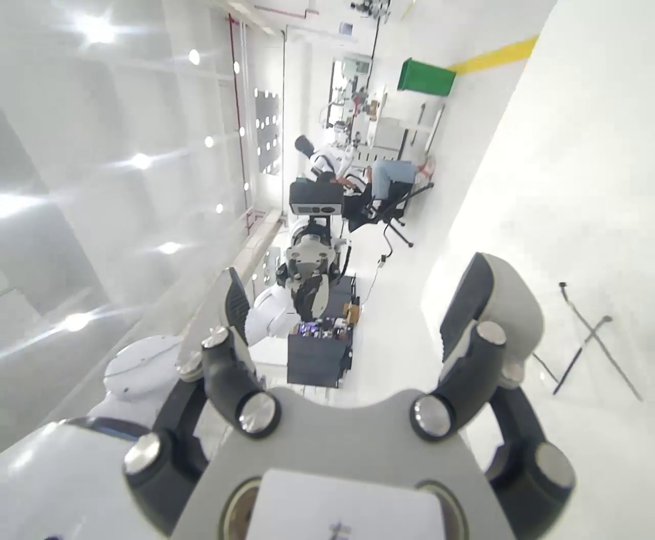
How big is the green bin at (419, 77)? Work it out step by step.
Actual size ≈ 50.0 cm
Opposite edges: (400, 73), (450, 88)
Apparent size = √((450 − 400)² + (88 − 73)²) = 52 px
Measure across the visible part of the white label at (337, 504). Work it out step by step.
Actual size ≈ 3.7 cm
Opposite edges: (255, 504), (439, 504)
Apparent size = 439 − 255 = 184 px
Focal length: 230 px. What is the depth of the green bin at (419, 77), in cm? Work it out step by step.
Depth = focal length × actual size / apparent size = 230 × 50.0 / 52 = 221.2 cm
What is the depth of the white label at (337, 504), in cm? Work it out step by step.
Depth = focal length × actual size / apparent size = 230 × 3.7 / 184 = 4.6 cm
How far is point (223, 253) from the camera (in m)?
6.225
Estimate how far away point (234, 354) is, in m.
0.077
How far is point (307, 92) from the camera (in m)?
6.093
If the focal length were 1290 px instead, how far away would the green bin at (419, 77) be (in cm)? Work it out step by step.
Depth = focal length × actual size / apparent size = 1290 × 50.0 / 52 = 1240.4 cm
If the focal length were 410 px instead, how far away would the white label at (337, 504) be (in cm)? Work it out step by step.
Depth = focal length × actual size / apparent size = 410 × 3.7 / 184 = 8.2 cm
